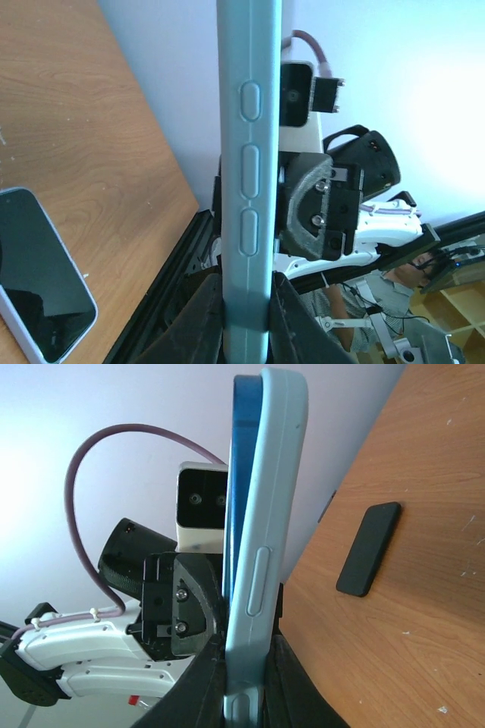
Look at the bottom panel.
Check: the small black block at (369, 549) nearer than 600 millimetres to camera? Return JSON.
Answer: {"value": true}
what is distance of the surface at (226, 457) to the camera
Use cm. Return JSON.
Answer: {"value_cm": 66.0}
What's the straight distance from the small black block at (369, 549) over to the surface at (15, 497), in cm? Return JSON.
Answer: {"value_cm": 68.3}
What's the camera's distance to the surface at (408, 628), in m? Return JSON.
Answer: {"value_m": 0.317}
